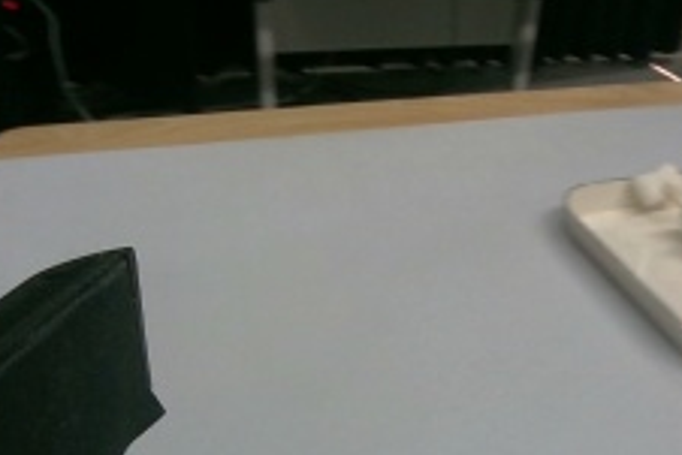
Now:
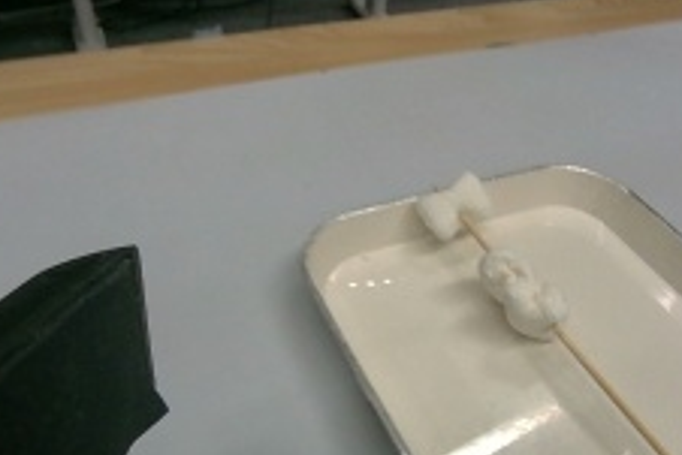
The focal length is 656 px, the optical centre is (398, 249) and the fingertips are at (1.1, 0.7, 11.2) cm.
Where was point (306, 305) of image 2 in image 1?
[562, 237]
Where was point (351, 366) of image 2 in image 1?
[606, 265]
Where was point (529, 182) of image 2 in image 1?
out of view
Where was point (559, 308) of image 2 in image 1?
out of view
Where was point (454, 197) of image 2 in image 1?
[658, 176]
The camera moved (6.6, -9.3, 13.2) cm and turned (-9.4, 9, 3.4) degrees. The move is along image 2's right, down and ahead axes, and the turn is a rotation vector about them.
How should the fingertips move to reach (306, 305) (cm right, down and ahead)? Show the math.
Match in image 1: (562, 237)
Lens distortion: small
Corrected for the turn = (562, 237) rotated by (9.4, -9, -3.4) degrees = (453, 123)
Shift in y = 123 − 305 = -182 px
Pixels from centre = 123 − 249 = -126 px
Depth = (focal length × move down − pixels from centre × move ahead) ÷ shift = (656 × (-9.3) − (-126) × 13.2) ÷ (-182) = (-6100.8 − (-1663.2)) ÷ (-182) = -4437.6 ÷ (-182) = 24.4 cm
Right of the camera = (x − centre x) × depth ÷ focal length = (306 − 398) × 24.4 ÷ 656 = -3.4 cm
Down from the camera = (y − centre y) × depth ÷ focal length = (305 − 249) × 24.4 ÷ 656 = 2.1 cm
Offset = (right, down, depth) − fingertips = (-3.4, 2.1, 24.4) − (1.1, 0.7, 11.2) = (-4.5, 1.4, 13.2) cm
Would the fingertips close on that exact spot? no
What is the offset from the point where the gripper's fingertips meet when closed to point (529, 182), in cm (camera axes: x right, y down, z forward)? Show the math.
Match in image 1: out of view, so can't triangulate
Depth ≈ 28.5 cm
Right of the camera = (x − centre x) × depth ÷ focal length = (529 − 398) × 28.5 ÷ 656 = 5.7 cm
Down from the camera = (y − centre y) × depth ÷ focal length = (182 − 249) × 28.5 ÷ 656 = -2.9 cm
Offset = (right, down, depth) − fingertips = (5.7, -2.9, 28.5) − (1.1, 0.7, 11.2) = (4.6, -3.6, 17.3) cm
Would the fingertips close on that exact spot? no
